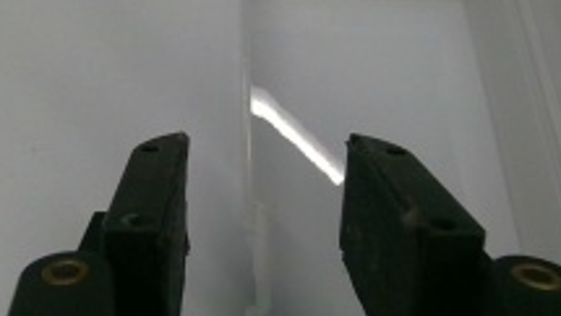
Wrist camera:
Operator: i need the depth for the spot at pixel 293,147
Robot: 0.152 metres
Operator: Give me the range from the camera to the spot at pixel 478,309.
Robot: 0.074 metres
Operator: what depth is the spot at pixel 87,150 at
Robot: 0.144 metres
Operator: For this image, determine the depth of the spot at pixel 311,63.
Robot: 0.164 metres
